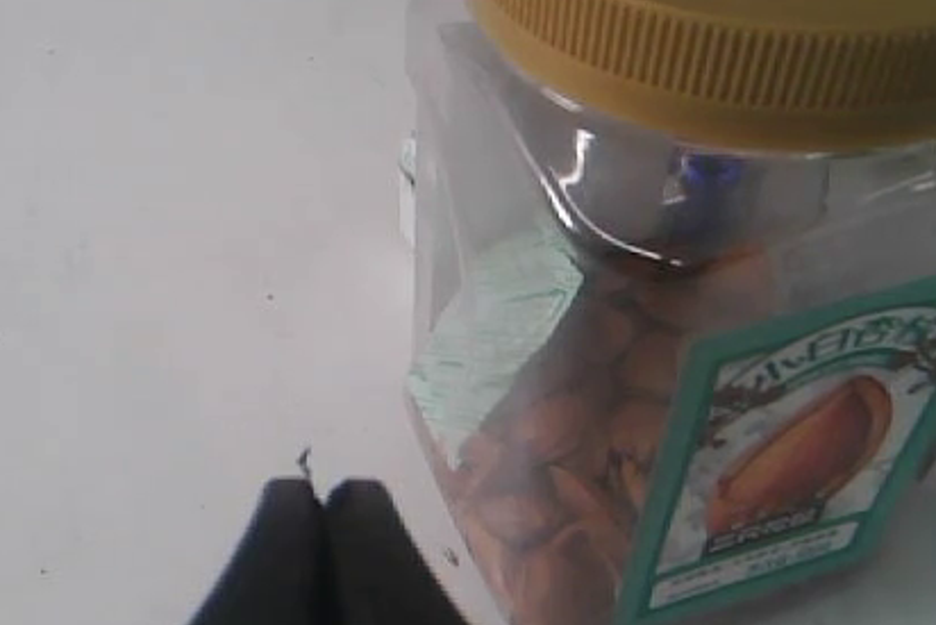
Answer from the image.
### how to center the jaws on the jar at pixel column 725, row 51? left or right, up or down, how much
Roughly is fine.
Right: 5 centimetres and up: 5 centimetres.

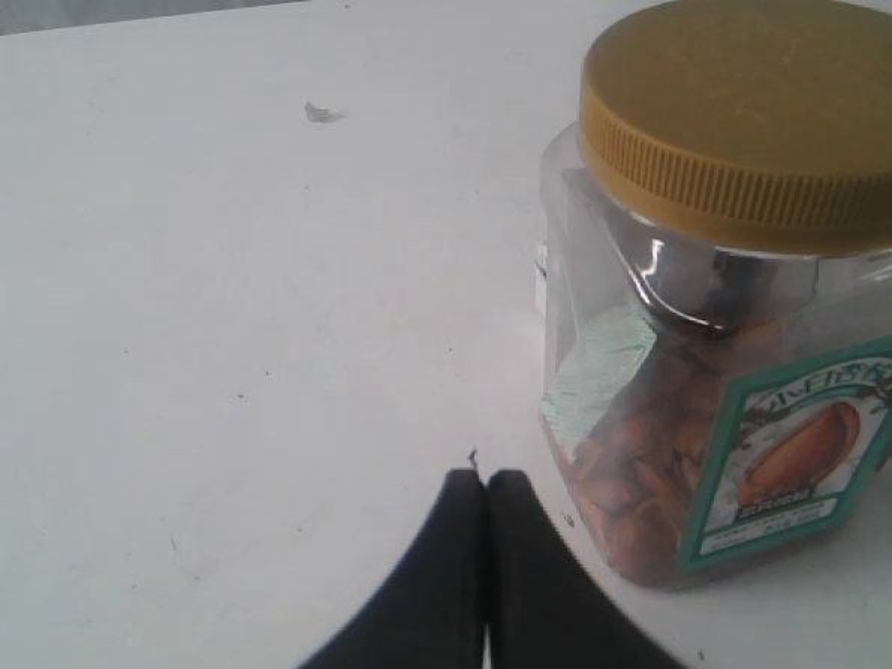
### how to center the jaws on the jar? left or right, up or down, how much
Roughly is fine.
Right: 5 centimetres and up: 5 centimetres.

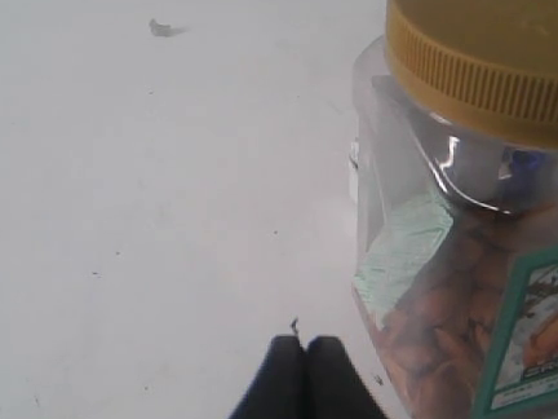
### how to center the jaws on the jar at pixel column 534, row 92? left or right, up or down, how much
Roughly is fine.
Right: 5 centimetres and up: 5 centimetres.

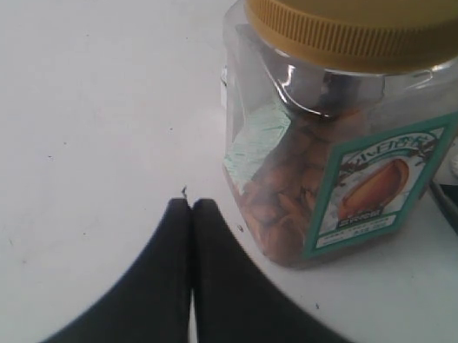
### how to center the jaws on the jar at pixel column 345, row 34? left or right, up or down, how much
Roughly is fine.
Right: 5 centimetres and up: 5 centimetres.

